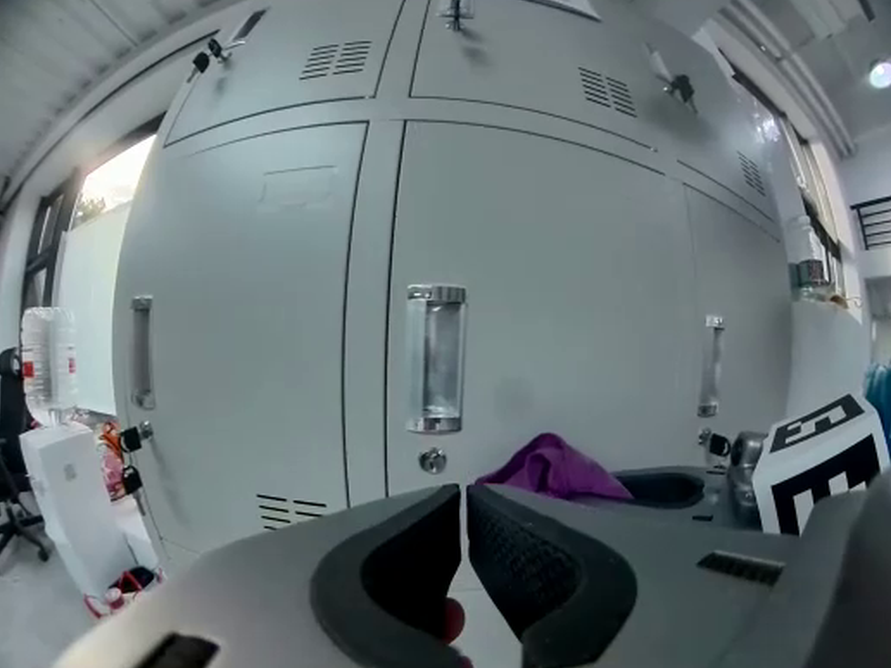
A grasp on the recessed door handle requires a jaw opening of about 4.0 cm.
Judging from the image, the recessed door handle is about 10.6 cm long.
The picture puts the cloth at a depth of 17.5 cm.
